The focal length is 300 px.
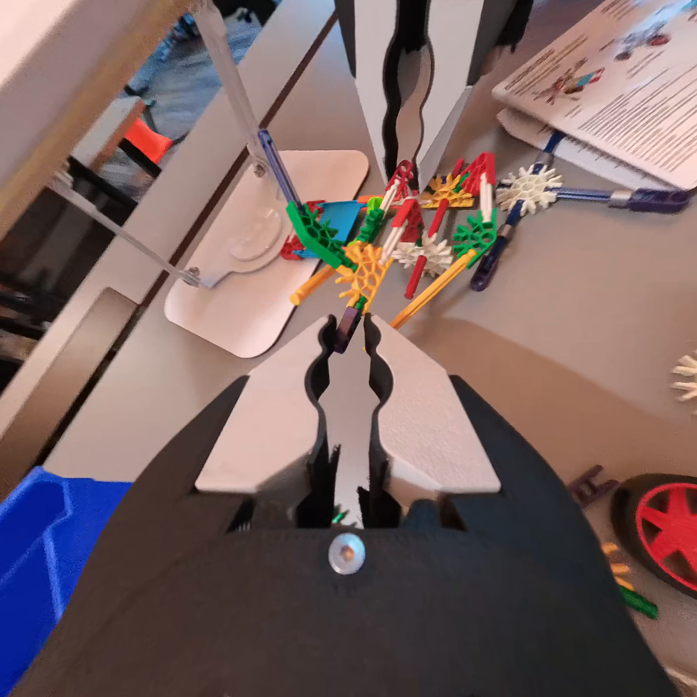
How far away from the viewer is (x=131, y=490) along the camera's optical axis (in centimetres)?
6.3

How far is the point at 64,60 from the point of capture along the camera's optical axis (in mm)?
129

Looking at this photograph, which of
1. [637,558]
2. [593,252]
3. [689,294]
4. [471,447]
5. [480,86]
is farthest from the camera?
[480,86]

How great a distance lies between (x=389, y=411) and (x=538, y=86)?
10.67 inches

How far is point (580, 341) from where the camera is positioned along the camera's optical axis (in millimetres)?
164

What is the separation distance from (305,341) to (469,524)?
0.251 feet

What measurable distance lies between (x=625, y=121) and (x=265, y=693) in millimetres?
289

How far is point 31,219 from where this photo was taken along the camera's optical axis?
3.041ft

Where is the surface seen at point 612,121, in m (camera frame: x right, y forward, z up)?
(0.163, 0.181, 0.140)

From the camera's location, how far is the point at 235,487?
63 mm

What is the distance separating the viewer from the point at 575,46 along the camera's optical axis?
0.209m

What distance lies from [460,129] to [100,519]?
0.361 metres

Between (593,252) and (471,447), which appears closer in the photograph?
(471,447)

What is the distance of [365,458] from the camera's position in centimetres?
18.7

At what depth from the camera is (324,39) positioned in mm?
400

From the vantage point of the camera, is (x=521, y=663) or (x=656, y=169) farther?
(x=656, y=169)

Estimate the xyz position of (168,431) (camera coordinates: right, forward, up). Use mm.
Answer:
(-157, 259, -73)

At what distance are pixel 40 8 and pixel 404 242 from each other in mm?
184

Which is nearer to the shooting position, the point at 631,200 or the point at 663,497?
the point at 663,497

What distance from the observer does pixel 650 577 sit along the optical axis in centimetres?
12.5

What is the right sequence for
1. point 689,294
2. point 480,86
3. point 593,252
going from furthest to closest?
point 480,86 > point 593,252 > point 689,294

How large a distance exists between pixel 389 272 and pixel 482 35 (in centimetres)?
13.0

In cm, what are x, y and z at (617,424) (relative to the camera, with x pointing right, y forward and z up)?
(13.3, 14.6, -3.8)
